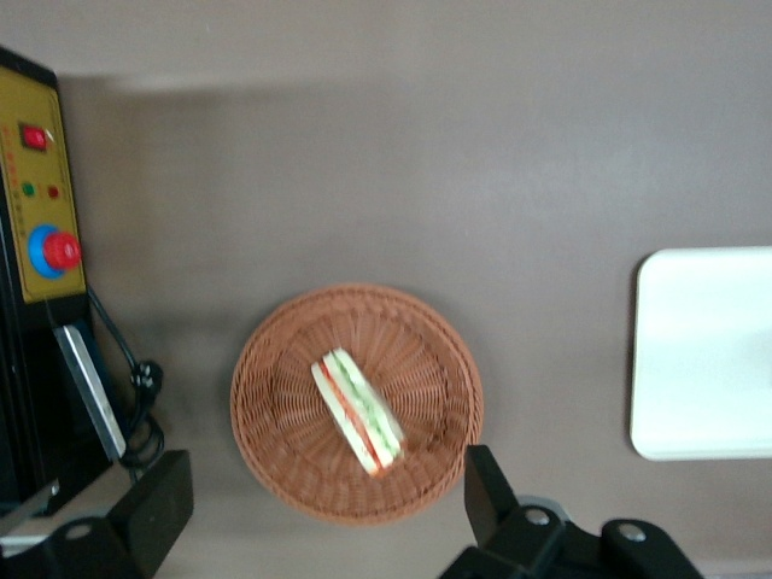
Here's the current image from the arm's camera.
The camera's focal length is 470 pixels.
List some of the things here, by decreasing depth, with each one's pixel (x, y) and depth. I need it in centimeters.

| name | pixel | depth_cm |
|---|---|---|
| brown wicker basket | [284, 431] | 58.0 |
| white tray | [702, 379] | 57.5 |
| sandwich | [375, 437] | 48.9 |
| black yellow control box | [47, 434] | 45.7 |

